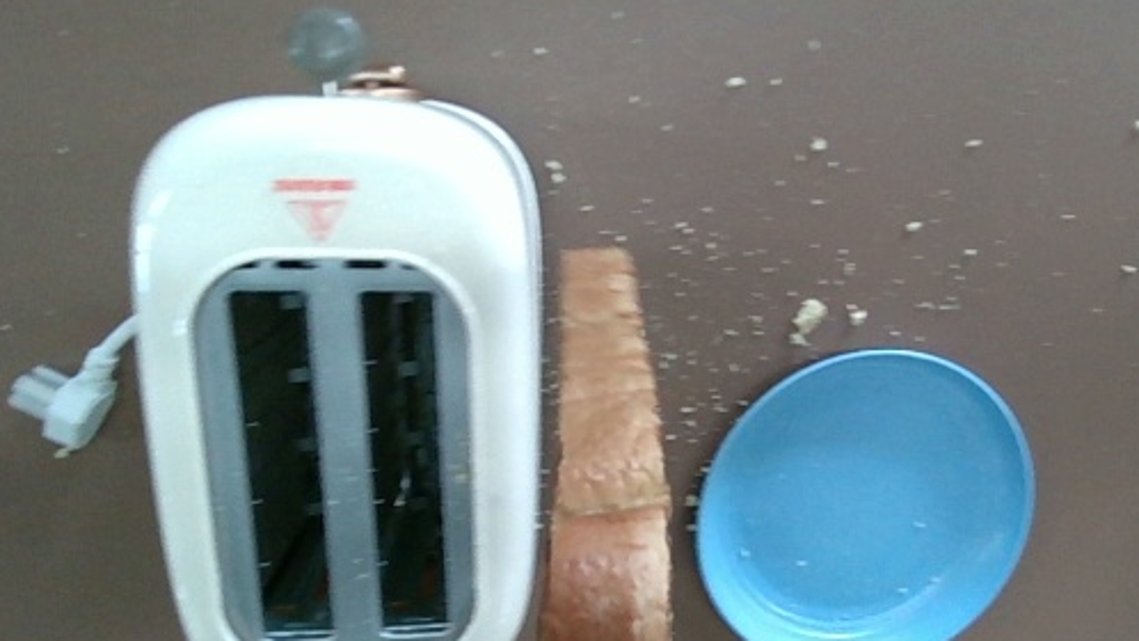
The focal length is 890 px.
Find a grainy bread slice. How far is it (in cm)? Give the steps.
Pixel: (604, 584)
Edges: (548, 553), (672, 557)
Span in the image = sqrt((672 - 548)**2 + (557 - 553)**2) = 124 px
Physical span ~ 1.6 cm
Depth = focal length * physical span / span in the image = 890 * 1.6 / 124 = 11.5 cm
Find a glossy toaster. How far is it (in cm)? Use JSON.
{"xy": [335, 218], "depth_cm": 27.9}
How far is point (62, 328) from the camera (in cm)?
42.5
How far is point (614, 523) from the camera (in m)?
0.117
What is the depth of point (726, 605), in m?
0.503
